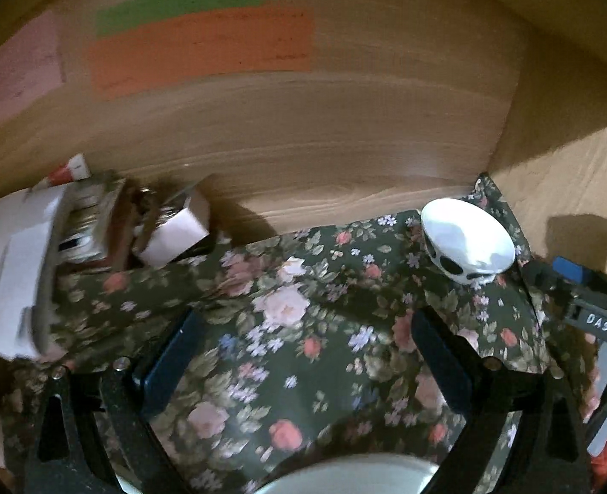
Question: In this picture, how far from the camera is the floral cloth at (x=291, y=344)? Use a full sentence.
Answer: The picture puts the floral cloth at (x=291, y=344) at a depth of 235 mm.

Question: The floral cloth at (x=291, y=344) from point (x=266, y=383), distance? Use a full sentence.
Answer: Point (x=266, y=383) lies at a distance from the floral cloth at (x=291, y=344) of about 45 mm.

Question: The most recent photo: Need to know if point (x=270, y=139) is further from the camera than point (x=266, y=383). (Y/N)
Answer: Y.

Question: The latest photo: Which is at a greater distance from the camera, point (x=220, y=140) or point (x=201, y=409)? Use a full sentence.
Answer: Looking at point (x=220, y=140) and point (x=201, y=409), the one further back is point (x=220, y=140).

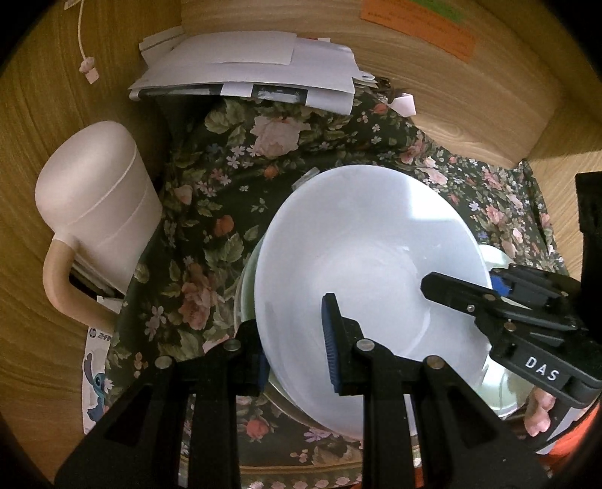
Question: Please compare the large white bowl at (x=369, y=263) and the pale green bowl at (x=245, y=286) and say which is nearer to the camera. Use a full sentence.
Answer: From the camera's viewpoint, the closer of the large white bowl at (x=369, y=263) and the pale green bowl at (x=245, y=286) is the pale green bowl.

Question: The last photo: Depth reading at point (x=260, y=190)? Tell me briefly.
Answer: From the lens, point (x=260, y=190) is about 245 mm away.

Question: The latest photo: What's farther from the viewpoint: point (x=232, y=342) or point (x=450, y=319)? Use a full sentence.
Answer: When point (x=232, y=342) and point (x=450, y=319) are compared by camera distance, the farther is point (x=450, y=319).

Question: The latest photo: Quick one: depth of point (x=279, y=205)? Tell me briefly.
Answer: Point (x=279, y=205) sits 237 mm from the camera.

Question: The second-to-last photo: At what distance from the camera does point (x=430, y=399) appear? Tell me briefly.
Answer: Along the camera's viewing axis, point (x=430, y=399) is 195 mm out.

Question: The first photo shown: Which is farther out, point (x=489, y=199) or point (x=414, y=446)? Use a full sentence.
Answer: When point (x=489, y=199) and point (x=414, y=446) are compared by camera distance, the farther is point (x=489, y=199).

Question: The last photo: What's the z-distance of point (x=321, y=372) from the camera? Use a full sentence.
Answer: Seen from the camera, point (x=321, y=372) lies at a depth of 103 mm.

